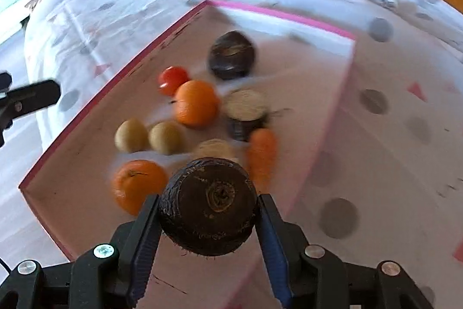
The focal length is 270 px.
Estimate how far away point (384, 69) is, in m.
0.24
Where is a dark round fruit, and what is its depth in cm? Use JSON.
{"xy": [208, 203], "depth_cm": 10.6}
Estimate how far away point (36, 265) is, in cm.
6.3
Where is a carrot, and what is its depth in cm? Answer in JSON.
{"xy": [263, 140], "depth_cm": 18.5}
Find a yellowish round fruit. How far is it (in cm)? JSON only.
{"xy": [131, 134], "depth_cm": 20.9}
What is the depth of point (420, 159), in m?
0.18
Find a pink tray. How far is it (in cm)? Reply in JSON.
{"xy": [304, 56], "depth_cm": 25.6}
